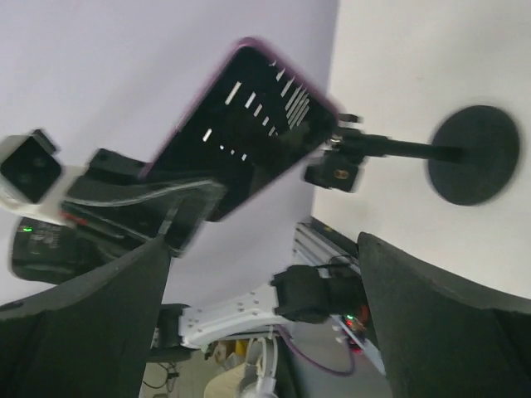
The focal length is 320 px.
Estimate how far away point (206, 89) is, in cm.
17.0
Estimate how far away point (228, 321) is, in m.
0.53
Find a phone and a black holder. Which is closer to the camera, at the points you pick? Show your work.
Phone: at (259, 118), depth: about 17.7 cm
Black holder: at (473, 152), depth: about 34.8 cm
Depths: 17.7 < 34.8
Closer: phone
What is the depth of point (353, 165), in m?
0.28
